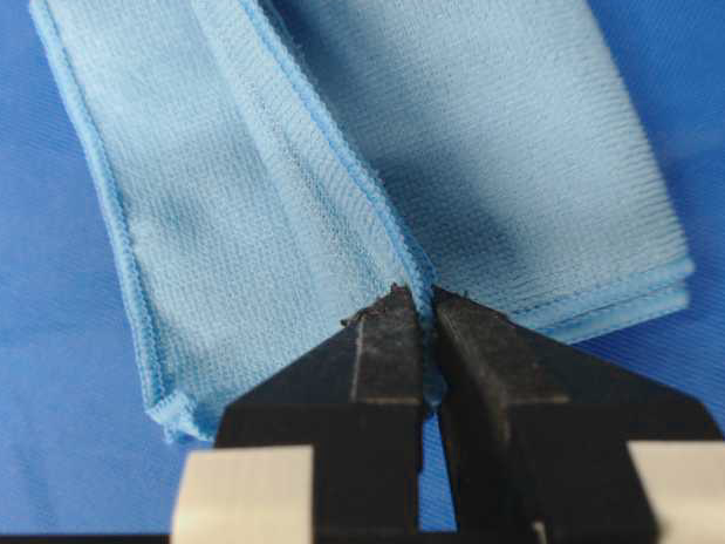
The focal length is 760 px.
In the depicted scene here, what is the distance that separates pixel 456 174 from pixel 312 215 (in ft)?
0.123

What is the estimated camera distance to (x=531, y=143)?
189mm

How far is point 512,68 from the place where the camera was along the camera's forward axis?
19.2 cm

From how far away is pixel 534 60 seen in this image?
0.192 metres

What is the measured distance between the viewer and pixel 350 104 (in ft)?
0.635

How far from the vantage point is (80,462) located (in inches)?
8.07

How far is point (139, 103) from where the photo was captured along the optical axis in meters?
0.196

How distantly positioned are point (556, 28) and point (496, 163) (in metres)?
0.038

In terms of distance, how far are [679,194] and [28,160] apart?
0.580 feet

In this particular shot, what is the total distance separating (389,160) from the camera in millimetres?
191

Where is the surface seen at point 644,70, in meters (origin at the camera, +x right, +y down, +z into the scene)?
(0.075, -0.053, 0.203)

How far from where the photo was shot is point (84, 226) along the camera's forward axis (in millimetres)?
209

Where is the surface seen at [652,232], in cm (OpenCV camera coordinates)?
(7.0, -0.9, 18.4)

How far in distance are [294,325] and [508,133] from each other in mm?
71

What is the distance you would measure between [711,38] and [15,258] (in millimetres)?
199

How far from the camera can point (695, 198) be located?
19.8 centimetres

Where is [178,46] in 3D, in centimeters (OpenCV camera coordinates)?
(-4.7, -5.8, 19.6)

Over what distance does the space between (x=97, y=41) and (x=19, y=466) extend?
11.5 cm
